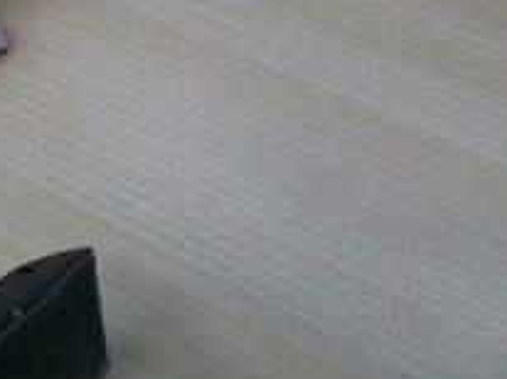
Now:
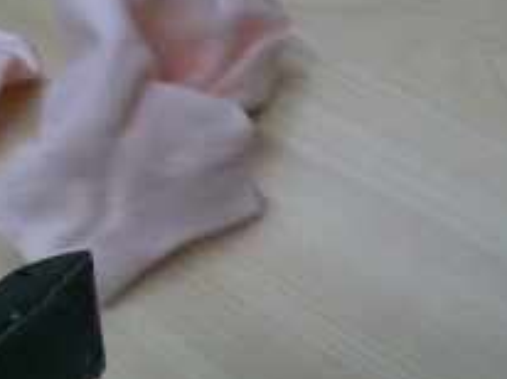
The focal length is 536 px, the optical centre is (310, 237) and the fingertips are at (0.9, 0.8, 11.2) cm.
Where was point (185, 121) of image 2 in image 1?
out of view
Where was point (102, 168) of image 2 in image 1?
out of view
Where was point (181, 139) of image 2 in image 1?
out of view
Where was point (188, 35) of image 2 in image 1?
out of view
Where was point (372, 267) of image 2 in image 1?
[148, 103]
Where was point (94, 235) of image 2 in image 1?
out of view
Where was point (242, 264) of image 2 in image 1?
out of view
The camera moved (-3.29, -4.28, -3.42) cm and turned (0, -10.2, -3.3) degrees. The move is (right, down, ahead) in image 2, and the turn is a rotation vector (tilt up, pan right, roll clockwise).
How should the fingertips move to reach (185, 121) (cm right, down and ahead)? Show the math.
Same point in image 1: out of view, so can't triangulate
Depth by eye ≈ 16.2 cm
Right of the camera = (x - centre x) * depth / focal length = (185 - 310) * 16.2 / 536 = -3.8 cm
Down from the camera = (y - centre y) * depth / focal length = (121 - 237) * 16.2 / 536 = -3.5 cm
From the fingertips = (right, down, depth) - fingertips = (-3.8, -3.5, 16.2) - (0.9, 0.8, 11.2) = (-4.7, -4.3, 5.0) cm
Is that point where the fingertips would close? no
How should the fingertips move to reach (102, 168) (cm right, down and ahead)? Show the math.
Same point in image 1: out of view, so can't triangulate
Depth by eye ≈ 15.8 cm
Right of the camera = (x - centre x) * depth / focal length = (102 - 310) * 15.8 / 536 = -6.1 cm
Down from the camera = (y - centre y) * depth / focal length = (168 - 237) * 15.8 / 536 = -2.0 cm
From the fingertips = (right, down, depth) - fingertips = (-6.1, -2.0, 15.8) - (0.9, 0.8, 11.2) = (-7.0, -2.8, 4.6) cm
Is that point where the fingertips would close? no
